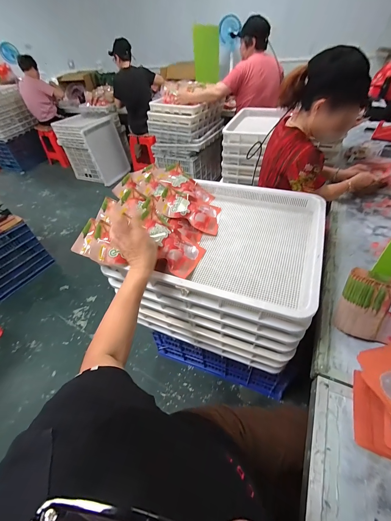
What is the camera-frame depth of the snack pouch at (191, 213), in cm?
77.5
